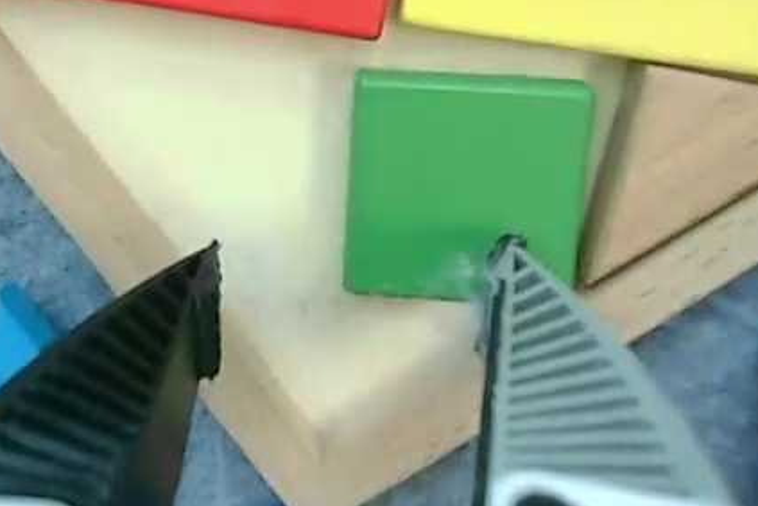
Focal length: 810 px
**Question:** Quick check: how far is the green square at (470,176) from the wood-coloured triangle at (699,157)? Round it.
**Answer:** 0.03 m

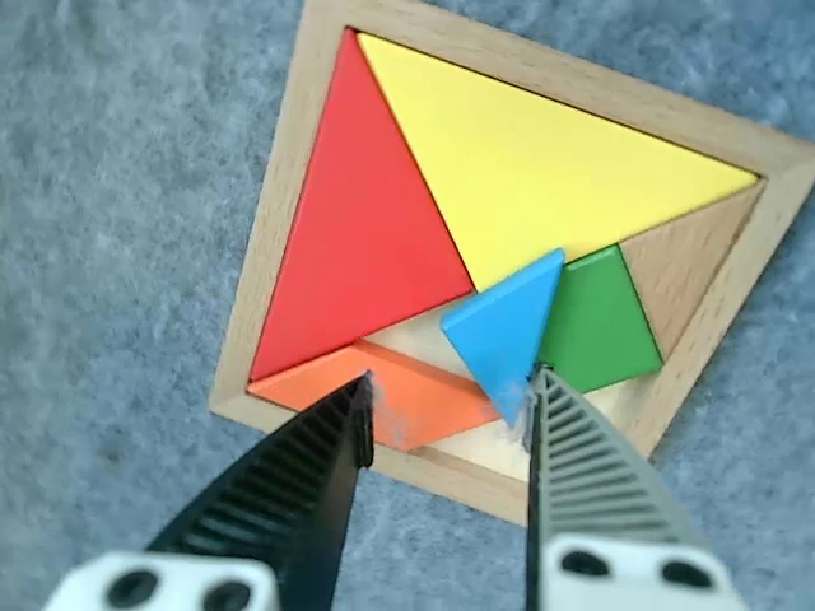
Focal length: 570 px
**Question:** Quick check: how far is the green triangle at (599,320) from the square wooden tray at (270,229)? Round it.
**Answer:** 0.08 m

